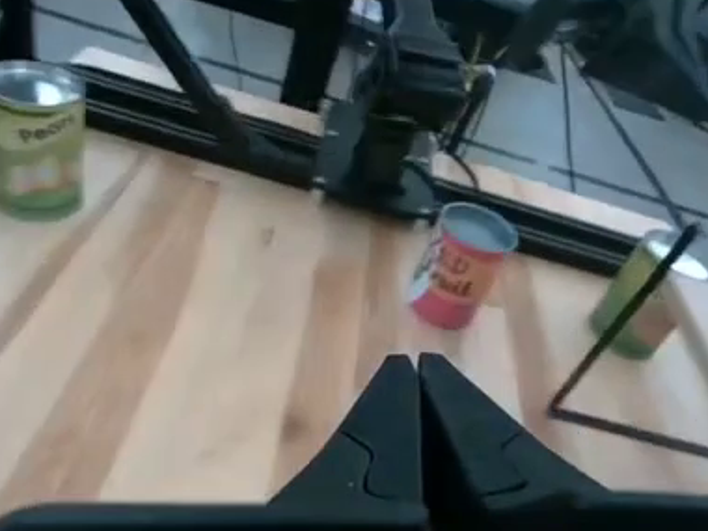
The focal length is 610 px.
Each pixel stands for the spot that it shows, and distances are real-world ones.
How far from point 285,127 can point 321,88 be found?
1.292 feet

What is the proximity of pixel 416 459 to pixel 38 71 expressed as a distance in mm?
481

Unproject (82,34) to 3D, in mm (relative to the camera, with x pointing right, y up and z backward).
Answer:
(-1188, 1011, -2630)

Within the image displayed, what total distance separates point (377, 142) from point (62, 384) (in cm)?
35.3

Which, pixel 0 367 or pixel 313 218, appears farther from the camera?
pixel 313 218

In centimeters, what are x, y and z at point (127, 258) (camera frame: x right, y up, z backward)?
(-17.6, 0.6, -46.7)

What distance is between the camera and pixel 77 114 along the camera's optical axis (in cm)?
44.6

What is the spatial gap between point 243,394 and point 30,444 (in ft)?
0.418

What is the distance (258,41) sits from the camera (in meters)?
1.106

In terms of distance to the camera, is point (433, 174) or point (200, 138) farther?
point (433, 174)

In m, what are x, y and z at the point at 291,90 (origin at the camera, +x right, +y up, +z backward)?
(-0.110, 0.306, -1.059)

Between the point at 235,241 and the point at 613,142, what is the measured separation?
3.645 m

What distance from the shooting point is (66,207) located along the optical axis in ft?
1.571

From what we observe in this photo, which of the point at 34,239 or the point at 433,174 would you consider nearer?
the point at 34,239

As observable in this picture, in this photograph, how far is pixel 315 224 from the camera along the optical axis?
0.576 metres

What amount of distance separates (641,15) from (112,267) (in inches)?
15.52

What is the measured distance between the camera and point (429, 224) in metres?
0.632

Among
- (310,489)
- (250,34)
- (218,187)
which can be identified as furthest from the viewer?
(250,34)

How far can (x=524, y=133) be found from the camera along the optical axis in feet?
11.157

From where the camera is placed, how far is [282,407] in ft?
1.306

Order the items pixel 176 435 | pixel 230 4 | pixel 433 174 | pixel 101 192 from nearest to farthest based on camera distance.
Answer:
pixel 176 435 → pixel 101 192 → pixel 433 174 → pixel 230 4

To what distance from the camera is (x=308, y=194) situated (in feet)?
2.011

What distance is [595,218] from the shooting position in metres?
0.737
